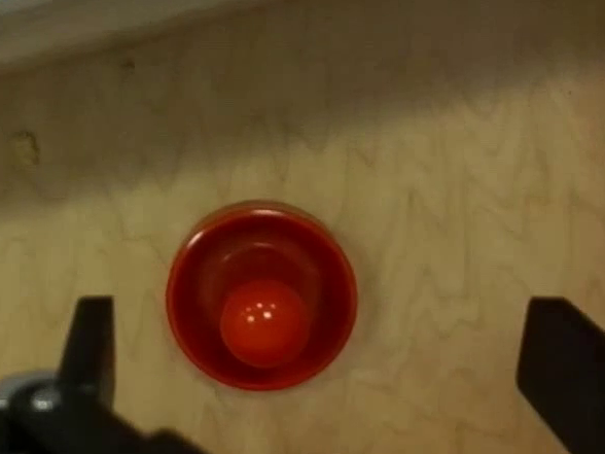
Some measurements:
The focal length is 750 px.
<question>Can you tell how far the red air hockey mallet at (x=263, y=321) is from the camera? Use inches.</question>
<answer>10.7 inches.</answer>
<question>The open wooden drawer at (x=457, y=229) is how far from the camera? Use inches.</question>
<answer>12.7 inches.</answer>
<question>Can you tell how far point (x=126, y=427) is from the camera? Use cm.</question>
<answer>10.2 centimeters.</answer>
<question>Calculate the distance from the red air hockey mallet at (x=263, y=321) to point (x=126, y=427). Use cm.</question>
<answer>16.9 centimeters.</answer>
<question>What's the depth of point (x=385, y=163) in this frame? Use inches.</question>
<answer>12.4 inches.</answer>
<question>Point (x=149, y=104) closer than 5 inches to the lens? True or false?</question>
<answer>False.</answer>
